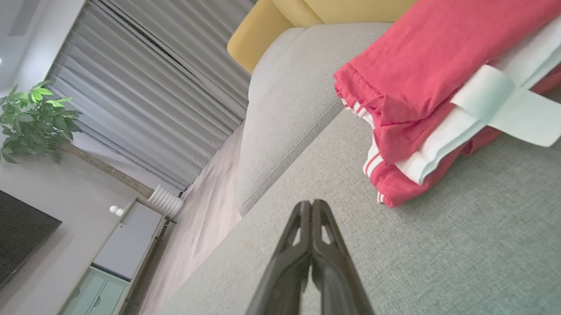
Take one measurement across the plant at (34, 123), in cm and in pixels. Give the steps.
Real size ~ 68.1 cm
Edge pixels: (34, 86), (34, 155)
Size in pixels = 155 - 86 = 69 px
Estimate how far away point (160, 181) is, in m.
3.920
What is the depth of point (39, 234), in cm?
219.9
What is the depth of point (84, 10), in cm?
288.9
